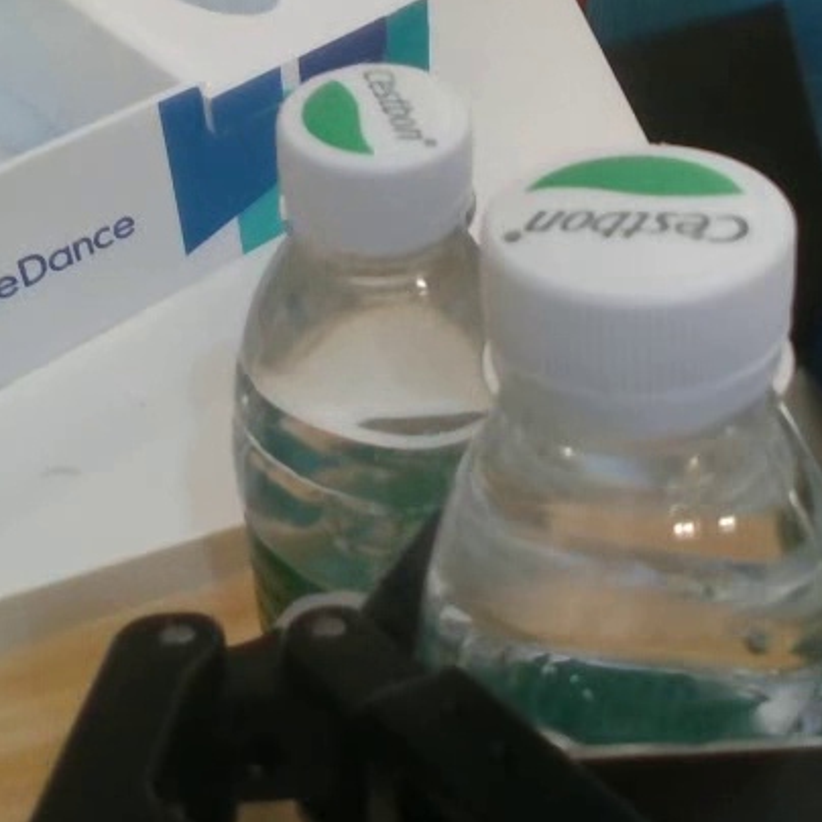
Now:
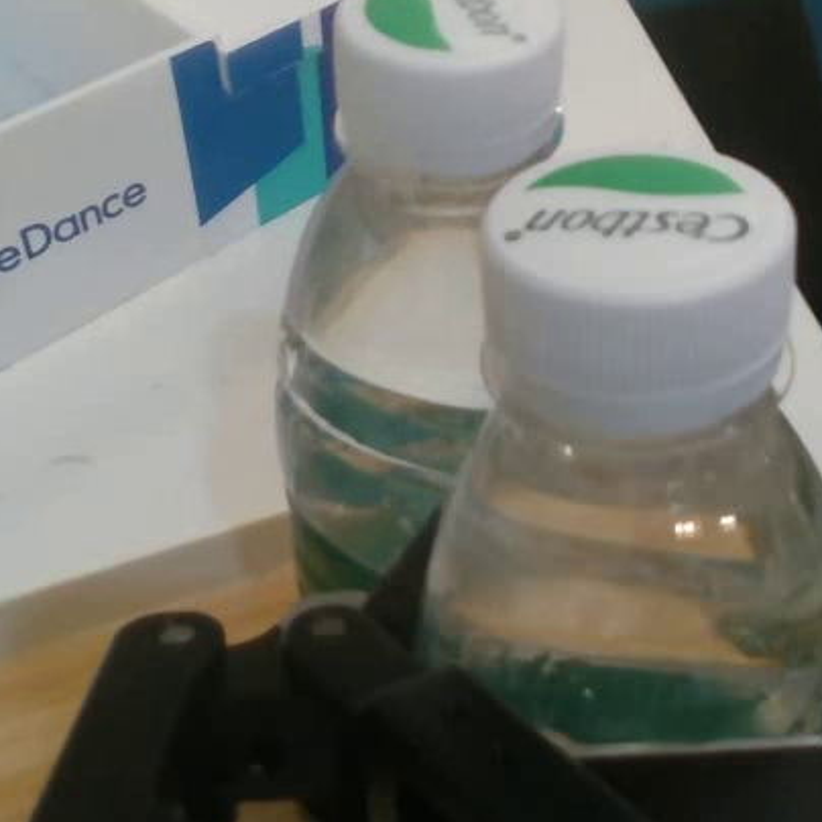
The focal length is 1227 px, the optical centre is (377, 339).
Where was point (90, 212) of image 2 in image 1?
[83, 243]
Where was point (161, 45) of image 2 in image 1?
[151, 90]
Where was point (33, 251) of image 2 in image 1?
[30, 279]
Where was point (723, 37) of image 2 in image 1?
[712, 62]
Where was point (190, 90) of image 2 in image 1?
[176, 132]
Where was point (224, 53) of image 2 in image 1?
[209, 99]
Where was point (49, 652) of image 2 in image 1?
[37, 647]
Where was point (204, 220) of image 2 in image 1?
[189, 250]
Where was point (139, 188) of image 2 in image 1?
[128, 221]
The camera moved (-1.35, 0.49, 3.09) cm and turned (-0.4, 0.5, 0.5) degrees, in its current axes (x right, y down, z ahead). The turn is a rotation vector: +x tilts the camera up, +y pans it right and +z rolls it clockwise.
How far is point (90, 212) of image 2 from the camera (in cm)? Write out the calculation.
Same point in image 1: (83, 243)
Lens distortion: small
Corrected for the turn = (83, 243) rotated by (0.4, -0.5, -0.5) degrees = (71, 237)
Disparity in y = 237 - 212 = 25 px
Pixels from centre = 237 - 339 = -102 px
Depth = (focal length × move down - pixels from centre × move ahead) / disparity = (1227 × 0.49 - (-102) × 3.09) / 25 = (601.23 - (-315.18)) / 25 = 916.41 / 25 = 36.7 cm
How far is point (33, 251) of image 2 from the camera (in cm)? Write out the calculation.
Same point in image 1: (30, 279)
Lens distortion: small
Corrected for the turn = (30, 279) rotated by (0.4, -0.5, -0.5) degrees = (18, 273)
Disparity in y = 273 - 251 = 22 px
Pixels from centre = 273 - 339 = -66 px
Depth = (focal length × move down - pixels from centre × move ahead) / disparity = (1227 × 0.49 - (-66) × 3.09) / 22 = (601.23 - (-203.94)) / 22 = 805.17 / 22 = 36.6 cm
